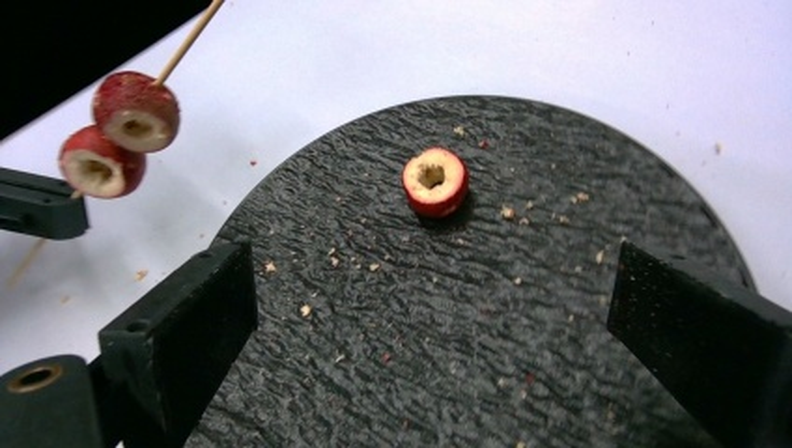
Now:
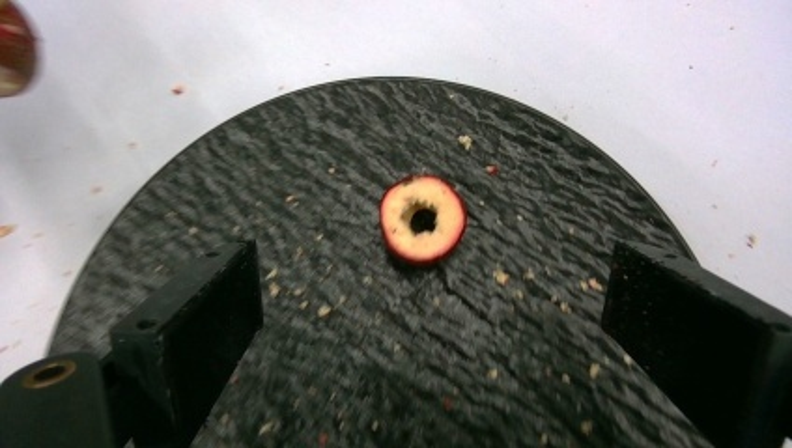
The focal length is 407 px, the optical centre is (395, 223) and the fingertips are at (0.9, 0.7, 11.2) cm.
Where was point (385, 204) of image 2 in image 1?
[405, 173]
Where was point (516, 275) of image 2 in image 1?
[519, 209]
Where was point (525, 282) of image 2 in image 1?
[528, 210]
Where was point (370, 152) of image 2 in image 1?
[392, 156]
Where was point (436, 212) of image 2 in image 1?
[442, 171]
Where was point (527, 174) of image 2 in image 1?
[512, 139]
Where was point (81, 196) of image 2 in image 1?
[192, 242]
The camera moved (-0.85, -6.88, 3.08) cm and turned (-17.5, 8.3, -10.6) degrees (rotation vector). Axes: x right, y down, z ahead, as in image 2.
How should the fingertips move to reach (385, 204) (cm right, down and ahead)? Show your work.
Same point in image 1: (405, 173)
Lens distortion: small
With the camera's turn undone = (405, 173) rotated by (17.5, -8.3, 10.6) degrees = (366, 35)
Parallax in y = 35 − 204 = -169 px
Pixels from centre = 35 − 223 = -188 px
Depth = (focal length × move down − pixels from centre × move ahead) / parallax = (407 × (-6.88) − (-188) × 3.08) / (-169) = (-2800.16 − (-579.04)) / (-169) = -2221.12 / (-169) = 13.1 cm
Right of the camera = (x − centre x) × depth / focal length = (385 − 395) × 13.1 / 407 = -0.3 cm
Down from the camera = (y − centre y) × depth / focal length = (204 − 223) × 13.1 / 407 = -0.6 cm
From the fingertips = (right, down, depth) − fingertips = (-0.3, -0.6, 13.1) − (0.9, 0.7, 11.2) = (-1.2, -1.3, 1.9) cm
Between the fingers? no
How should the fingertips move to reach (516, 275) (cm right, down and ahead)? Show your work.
Same point in image 1: (519, 209)
Lens distortion: small
With the camera's turn undone = (519, 209) rotated by (17.5, -8.3, 10.6) degrees = (473, 101)
Parallax in y = 101 − 275 = -174 px
Pixels from centre = 101 − 223 = -122 px
Depth = (focal length × move down − pixels from centre × move ahead) / parallax = (407 × (-6.88) − (-122) × 3.08) / (-174) = (-2800.16 − (-375.76)) / (-174) = -2424.4 / (-174) = 13.9 cm
Right of the camera = (x − centre x) × depth / focal length = (516 − 395) × 13.9 / 407 = 4.1 cm
Down from the camera = (y − centre y) × depth / focal length = (275 − 223) × 13.9 / 407 = 1.8 cm
From the fingertips = (right, down, depth) − fingertips = (4.1, 1.8, 13.9) − (0.9, 0.7, 11.2) = (3.2, 1.1, 2.7) cm
Between the fingers? no
